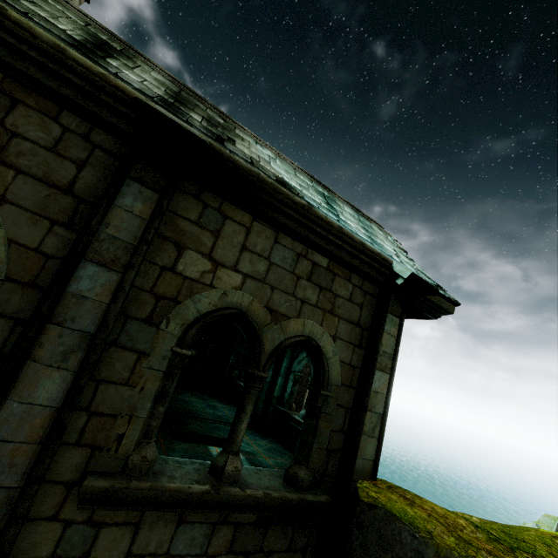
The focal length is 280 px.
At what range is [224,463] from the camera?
10.2 ft

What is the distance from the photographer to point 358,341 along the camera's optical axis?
13.9 feet

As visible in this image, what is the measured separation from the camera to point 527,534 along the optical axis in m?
3.79

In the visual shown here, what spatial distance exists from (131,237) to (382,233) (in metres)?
5.27

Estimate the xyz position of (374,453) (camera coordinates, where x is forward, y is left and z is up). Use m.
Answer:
(3.98, -1.36, -2.49)

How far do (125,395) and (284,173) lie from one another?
13.0 ft

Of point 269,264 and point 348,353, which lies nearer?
point 269,264

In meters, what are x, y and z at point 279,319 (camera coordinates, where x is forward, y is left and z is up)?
(3.59, -0.01, -0.52)

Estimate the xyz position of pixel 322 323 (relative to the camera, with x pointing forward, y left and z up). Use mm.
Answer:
(3936, -609, -633)

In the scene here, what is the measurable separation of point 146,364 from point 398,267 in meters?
3.65

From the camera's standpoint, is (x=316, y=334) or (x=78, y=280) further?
(x=316, y=334)

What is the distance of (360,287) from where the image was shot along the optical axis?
4379 millimetres

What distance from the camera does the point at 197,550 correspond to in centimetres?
288

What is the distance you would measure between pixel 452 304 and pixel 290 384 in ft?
18.6

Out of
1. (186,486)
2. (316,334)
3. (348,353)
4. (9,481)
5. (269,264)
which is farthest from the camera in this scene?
(348,353)

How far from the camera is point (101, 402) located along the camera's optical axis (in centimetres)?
258

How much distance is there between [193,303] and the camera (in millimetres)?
3066

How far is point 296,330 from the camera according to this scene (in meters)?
3.70

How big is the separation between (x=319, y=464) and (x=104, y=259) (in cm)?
358

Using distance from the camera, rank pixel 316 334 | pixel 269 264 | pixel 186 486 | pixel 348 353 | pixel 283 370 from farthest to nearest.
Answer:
pixel 283 370, pixel 348 353, pixel 316 334, pixel 269 264, pixel 186 486

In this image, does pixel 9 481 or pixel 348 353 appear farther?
pixel 348 353

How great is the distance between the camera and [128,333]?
2.74 meters

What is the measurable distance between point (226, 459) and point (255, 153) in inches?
171
